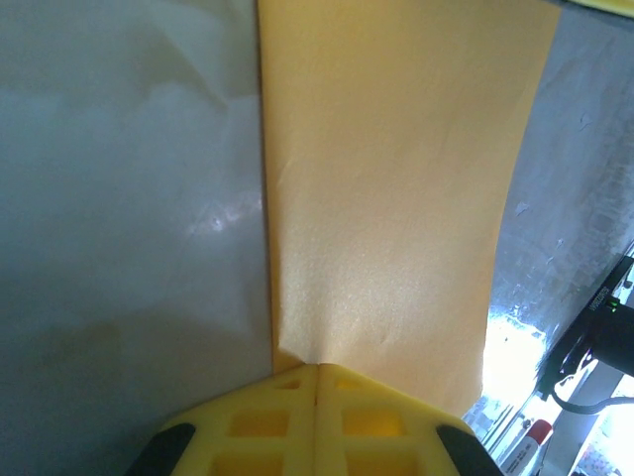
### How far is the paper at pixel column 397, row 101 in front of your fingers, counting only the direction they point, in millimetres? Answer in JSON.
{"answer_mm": 9}

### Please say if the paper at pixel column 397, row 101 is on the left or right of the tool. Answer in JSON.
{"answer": "right"}

